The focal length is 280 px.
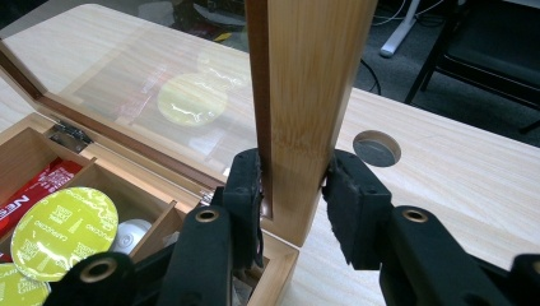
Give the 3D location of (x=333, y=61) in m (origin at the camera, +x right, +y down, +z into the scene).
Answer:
(0.014, -0.020, 0.060)

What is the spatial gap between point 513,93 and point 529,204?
69.3cm

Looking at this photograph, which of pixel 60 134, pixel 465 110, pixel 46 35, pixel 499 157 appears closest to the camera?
pixel 46 35

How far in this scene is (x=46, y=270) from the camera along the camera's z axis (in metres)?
0.146

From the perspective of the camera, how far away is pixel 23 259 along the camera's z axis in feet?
0.484

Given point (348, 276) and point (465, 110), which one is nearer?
point (348, 276)

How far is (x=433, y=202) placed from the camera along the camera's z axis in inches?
10.01

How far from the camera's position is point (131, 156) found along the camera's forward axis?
0.185 m

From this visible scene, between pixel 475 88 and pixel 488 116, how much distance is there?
0.623 feet

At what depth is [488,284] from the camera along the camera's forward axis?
0.155ft

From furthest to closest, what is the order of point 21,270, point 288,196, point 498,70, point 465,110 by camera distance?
1. point 465,110
2. point 498,70
3. point 21,270
4. point 288,196

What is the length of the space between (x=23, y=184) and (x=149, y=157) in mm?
125

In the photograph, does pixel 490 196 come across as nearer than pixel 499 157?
Yes

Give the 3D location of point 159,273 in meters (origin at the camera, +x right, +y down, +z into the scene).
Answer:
(-0.026, 0.028, 0.064)

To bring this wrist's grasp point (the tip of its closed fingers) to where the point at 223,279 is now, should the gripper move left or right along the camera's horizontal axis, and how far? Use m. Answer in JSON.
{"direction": "left", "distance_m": 0.017}

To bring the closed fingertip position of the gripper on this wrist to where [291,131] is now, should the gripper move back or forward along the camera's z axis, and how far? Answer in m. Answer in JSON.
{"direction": "back", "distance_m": 0.033}

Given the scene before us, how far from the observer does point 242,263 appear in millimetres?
76

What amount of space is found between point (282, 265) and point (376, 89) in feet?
4.352

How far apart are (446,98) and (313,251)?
136.8 centimetres

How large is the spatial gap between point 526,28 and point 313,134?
3.805 ft

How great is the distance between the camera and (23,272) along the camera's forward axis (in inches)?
5.71

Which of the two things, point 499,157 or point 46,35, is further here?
point 499,157

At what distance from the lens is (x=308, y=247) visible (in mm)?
227

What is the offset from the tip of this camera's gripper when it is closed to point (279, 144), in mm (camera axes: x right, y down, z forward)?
(-6, -9, -27)

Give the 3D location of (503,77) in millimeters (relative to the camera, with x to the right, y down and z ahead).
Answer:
(639, -206, 750)

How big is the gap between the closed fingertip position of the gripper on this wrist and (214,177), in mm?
69

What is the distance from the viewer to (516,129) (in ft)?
3.862
